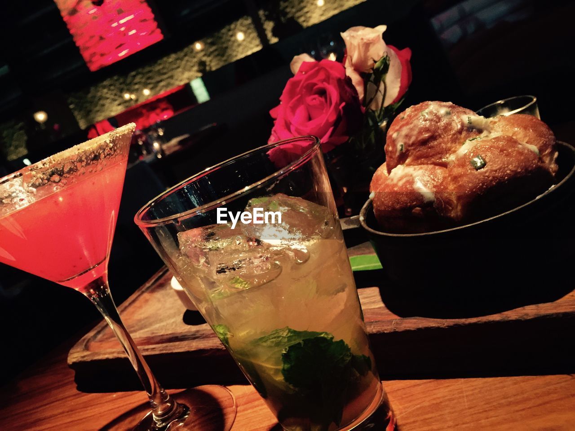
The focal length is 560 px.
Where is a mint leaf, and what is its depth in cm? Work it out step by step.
Pixel: (322, 374)
Edges: (308, 338), (340, 421)
Size in the image = √((340 - 308)² + (421 - 338)²) = 89 px
Physical size ≈ 3.6 cm
Depth = focal length · physical size / size in the image = 560 · 3.6 / 89 = 22.7 cm
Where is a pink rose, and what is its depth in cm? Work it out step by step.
Pixel: (317, 106)
Edges: (268, 140), (351, 82)
Size in the image = √((351 - 268)² + (140 - 82)²) = 101 px
Physical size ≈ 6.3 cm
Depth = focal length · physical size / size in the image = 560 · 6.3 / 101 = 34.9 cm
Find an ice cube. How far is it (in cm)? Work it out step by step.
Pixel: (229, 259)
Edges: (180, 243), (279, 274)
Size in the image = √((279 - 180)² + (274 - 243)²) = 104 px
Physical size ≈ 4.1 cm
Depth = focal length · physical size / size in the image = 560 · 4.1 / 104 = 22.1 cm
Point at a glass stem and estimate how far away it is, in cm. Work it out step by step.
Pixel: (134, 355)
Edges: (92, 281), (170, 420)
Size in the image = √((170 - 92)² + (420 - 281)²) = 159 px
Physical size ≈ 8.9 cm
Depth = focal length · physical size / size in the image = 560 · 8.9 / 159 = 31.3 cm
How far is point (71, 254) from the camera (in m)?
0.312
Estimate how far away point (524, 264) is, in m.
0.236
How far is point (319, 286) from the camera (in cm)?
22.4
